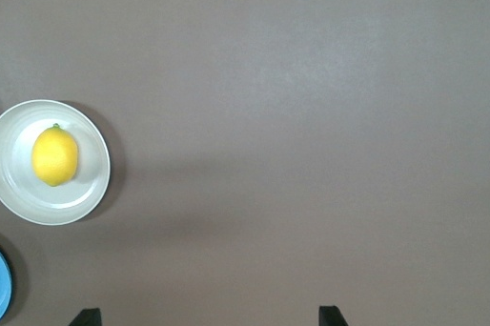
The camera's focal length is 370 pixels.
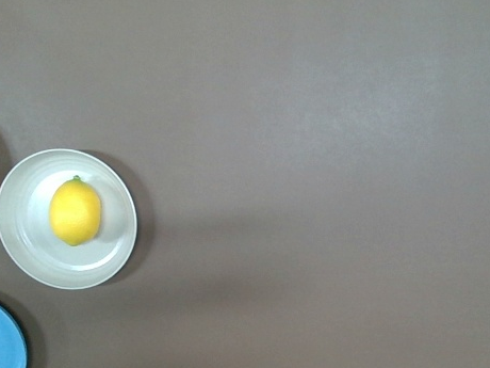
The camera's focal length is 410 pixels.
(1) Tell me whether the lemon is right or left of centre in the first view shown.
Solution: Left
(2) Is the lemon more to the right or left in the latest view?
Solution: Left
